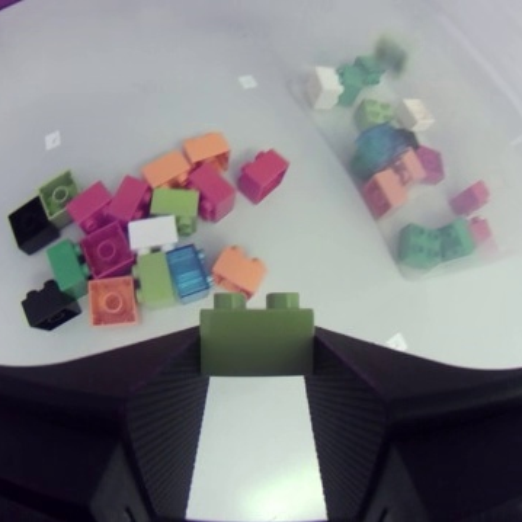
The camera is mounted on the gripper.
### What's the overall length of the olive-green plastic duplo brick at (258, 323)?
About 3.3 cm.

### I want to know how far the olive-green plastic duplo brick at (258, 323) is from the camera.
About 9.2 cm.

